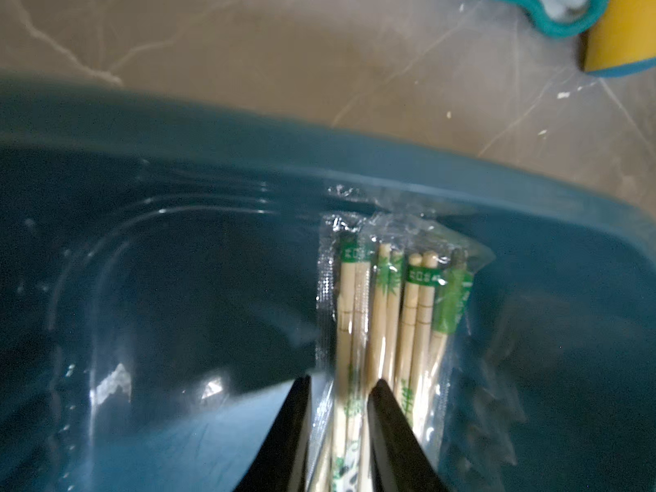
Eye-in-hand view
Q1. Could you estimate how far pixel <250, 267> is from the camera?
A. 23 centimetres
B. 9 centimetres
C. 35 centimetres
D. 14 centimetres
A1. B

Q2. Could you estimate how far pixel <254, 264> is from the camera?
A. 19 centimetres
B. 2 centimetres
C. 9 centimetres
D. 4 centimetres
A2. C

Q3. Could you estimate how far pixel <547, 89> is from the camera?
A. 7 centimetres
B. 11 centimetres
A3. B

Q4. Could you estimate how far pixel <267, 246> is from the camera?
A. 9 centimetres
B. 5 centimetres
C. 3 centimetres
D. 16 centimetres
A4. A

